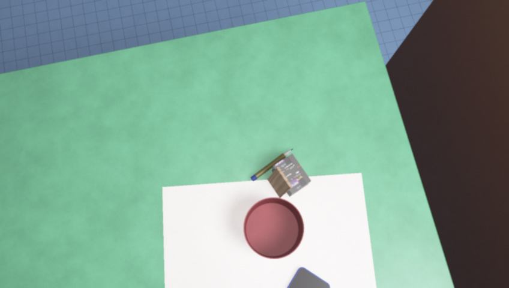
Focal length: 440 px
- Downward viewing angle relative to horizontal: 77°
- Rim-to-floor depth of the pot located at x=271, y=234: 72 millimeters
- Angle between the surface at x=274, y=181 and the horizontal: 77°
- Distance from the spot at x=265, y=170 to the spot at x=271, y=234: 127 millimeters
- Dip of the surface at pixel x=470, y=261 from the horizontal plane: 90°
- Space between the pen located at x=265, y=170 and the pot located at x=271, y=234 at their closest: 47 millimeters
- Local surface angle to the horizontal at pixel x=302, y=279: 0°
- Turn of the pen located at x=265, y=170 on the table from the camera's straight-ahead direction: 52°
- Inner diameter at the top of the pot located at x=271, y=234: 105 millimeters
